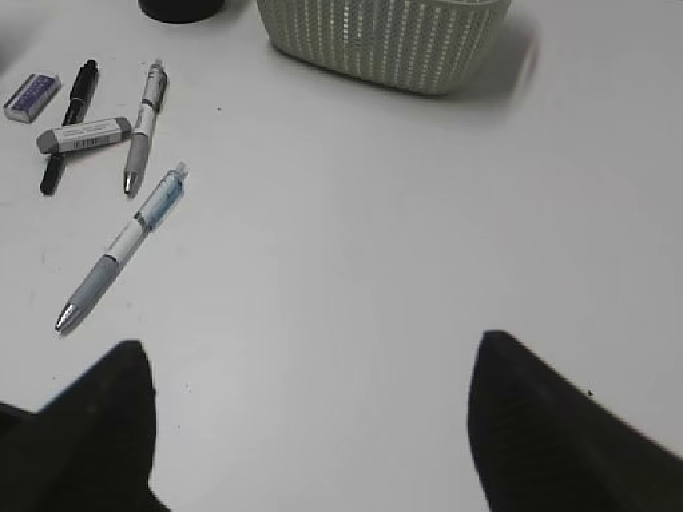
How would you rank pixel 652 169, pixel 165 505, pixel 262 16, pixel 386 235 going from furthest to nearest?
1. pixel 262 16
2. pixel 652 169
3. pixel 386 235
4. pixel 165 505

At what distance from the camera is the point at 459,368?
36.9cm

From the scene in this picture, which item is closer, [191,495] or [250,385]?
[191,495]

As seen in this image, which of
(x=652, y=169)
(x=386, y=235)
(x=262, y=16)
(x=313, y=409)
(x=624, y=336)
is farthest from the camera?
(x=262, y=16)

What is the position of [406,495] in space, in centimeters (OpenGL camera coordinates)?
(3.2, -11.7, -32.5)

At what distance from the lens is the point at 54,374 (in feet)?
1.171

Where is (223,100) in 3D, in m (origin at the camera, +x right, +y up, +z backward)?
(-0.091, 0.120, -0.506)

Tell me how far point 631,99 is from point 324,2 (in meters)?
0.253

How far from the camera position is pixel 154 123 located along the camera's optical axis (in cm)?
48.2

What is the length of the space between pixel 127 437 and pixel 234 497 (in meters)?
0.236

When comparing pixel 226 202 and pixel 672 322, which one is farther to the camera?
pixel 226 202

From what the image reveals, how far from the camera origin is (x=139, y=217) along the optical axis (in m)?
0.422

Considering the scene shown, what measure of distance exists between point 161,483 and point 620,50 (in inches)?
19.61

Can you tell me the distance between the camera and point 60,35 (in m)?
0.547

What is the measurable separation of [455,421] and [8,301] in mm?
266

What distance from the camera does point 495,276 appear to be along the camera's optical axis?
0.411 meters

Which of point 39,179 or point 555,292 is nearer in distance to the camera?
point 555,292

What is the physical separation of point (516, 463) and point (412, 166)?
381 millimetres

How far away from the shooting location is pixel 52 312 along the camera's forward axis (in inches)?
15.02

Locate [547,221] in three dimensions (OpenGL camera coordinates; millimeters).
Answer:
(137, 23, -442)

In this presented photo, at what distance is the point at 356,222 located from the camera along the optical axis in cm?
43.3

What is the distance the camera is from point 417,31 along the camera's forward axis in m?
0.466

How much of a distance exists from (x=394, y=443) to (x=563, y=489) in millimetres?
264
